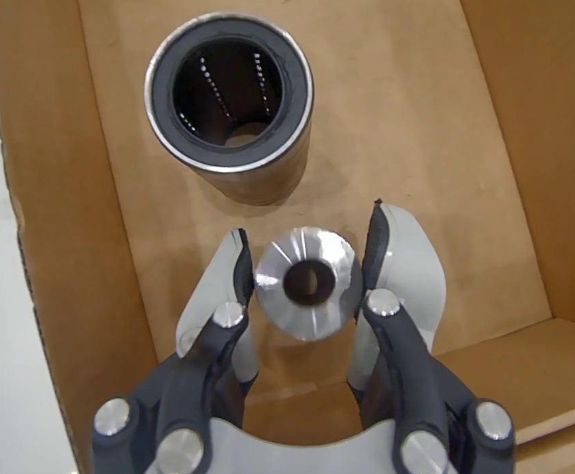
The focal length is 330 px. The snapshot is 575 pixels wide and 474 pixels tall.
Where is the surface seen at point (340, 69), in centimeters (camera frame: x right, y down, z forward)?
(2.6, -8.7, 16.2)

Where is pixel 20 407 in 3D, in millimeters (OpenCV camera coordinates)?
(-140, 89, 174)

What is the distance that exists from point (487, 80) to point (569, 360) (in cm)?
13.9

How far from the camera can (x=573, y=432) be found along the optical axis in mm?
93

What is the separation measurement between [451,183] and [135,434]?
161 mm

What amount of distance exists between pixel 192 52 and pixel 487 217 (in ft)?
0.49

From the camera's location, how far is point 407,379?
6.9 centimetres

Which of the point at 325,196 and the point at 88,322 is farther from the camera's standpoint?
the point at 325,196

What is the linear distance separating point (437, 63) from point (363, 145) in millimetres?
60

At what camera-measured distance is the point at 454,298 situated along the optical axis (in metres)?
0.16

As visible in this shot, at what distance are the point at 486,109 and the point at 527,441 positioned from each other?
0.15 meters

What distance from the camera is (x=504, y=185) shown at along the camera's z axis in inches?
6.13

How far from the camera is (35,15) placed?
134 millimetres

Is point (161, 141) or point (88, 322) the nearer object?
point (161, 141)

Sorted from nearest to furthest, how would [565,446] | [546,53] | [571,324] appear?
[565,446], [546,53], [571,324]

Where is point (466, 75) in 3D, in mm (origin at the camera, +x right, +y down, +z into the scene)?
(93, -86, 158)

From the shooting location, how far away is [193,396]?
0.07 metres

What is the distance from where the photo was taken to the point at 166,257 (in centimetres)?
16.5

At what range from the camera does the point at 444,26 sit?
6.26 inches

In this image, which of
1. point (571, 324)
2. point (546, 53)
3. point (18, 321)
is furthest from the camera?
point (18, 321)

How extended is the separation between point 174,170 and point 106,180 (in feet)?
0.10

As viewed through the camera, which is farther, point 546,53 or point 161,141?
point 546,53

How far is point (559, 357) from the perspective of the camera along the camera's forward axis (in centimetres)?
12.0
